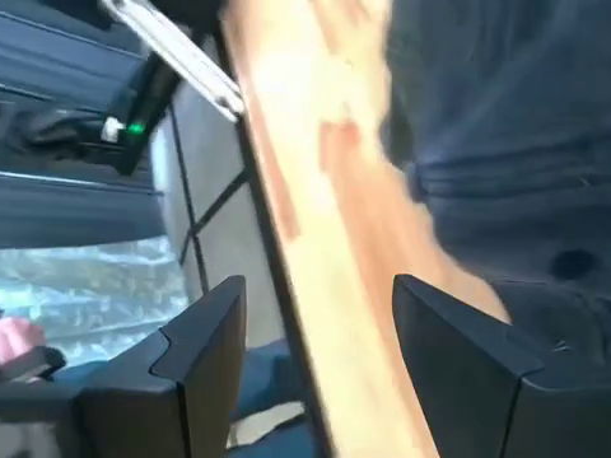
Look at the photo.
**What's the z-distance of point <497, 247> from the camera?**
~0.179 meters.

**Find the depth of point <209, 312>.**
~0.080 meters.

**Let me know the depth of point <297, 120>.**
~0.295 meters.

**What is the Euclidean distance between point <551, 171> and point <497, 247>?**
~0.037 meters.

**distance from camera to point <437, 415>?**
~0.086 meters.

**Give me the direct distance from point <368, 363> to point <222, 346>.**
~0.173 meters.

**hey which is further back, point <222, 346> or point <551, 171>**
Point <551, 171>.

